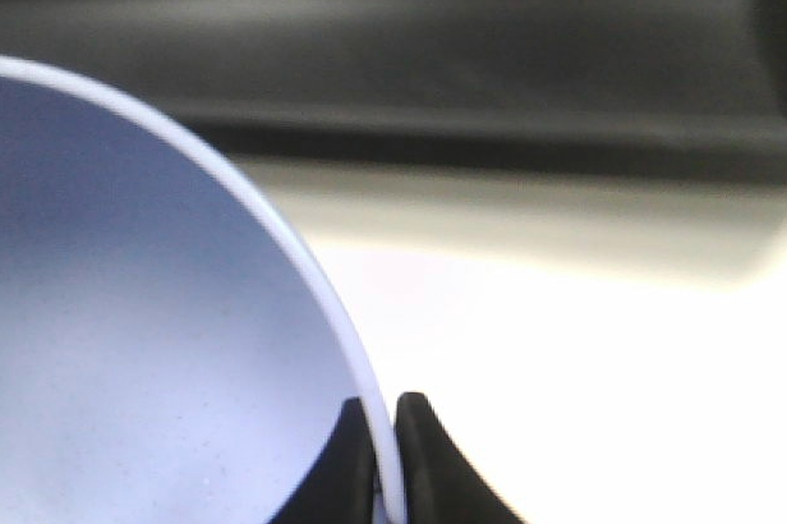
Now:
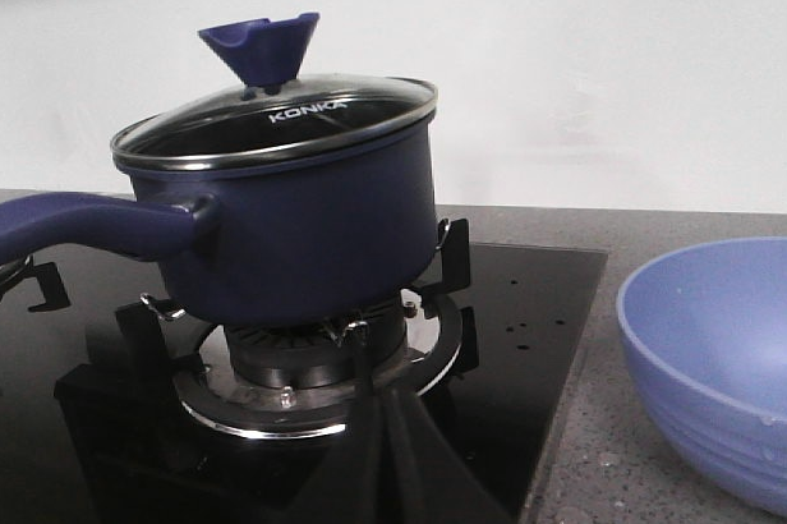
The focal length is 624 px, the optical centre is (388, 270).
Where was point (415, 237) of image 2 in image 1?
out of view
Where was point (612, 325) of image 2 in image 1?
out of view
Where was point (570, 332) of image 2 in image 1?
out of view
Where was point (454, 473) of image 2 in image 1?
on the gripper
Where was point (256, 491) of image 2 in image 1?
out of view
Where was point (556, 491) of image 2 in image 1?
out of view
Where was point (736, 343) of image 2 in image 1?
out of view
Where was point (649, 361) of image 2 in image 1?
out of view
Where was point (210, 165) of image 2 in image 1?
out of view
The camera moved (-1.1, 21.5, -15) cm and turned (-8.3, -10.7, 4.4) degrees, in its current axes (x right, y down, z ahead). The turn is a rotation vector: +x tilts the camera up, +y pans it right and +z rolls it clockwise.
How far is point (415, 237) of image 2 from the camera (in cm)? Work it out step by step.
In image 1: out of view, so can't triangulate
Depth by eye ≈ 32.0 cm
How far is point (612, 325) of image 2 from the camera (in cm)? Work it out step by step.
In image 1: out of view, so can't triangulate
Depth by eye ≈ 38.8 cm
